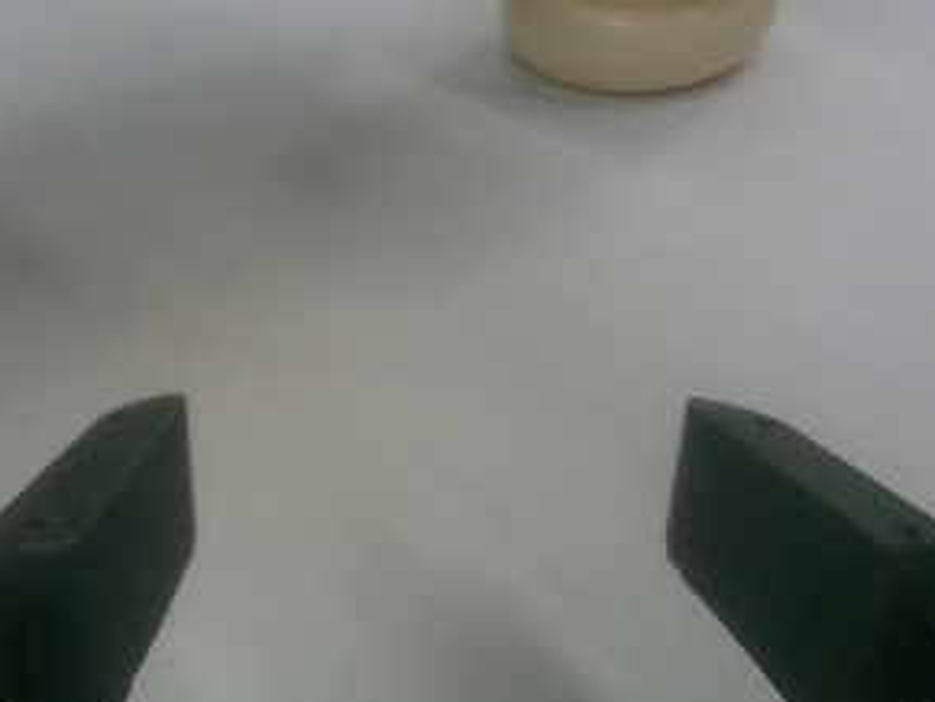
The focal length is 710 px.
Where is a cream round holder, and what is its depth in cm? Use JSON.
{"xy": [600, 43], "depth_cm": 25.6}
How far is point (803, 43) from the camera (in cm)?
28.0
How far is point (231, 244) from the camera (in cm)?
23.6
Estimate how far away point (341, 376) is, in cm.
19.3
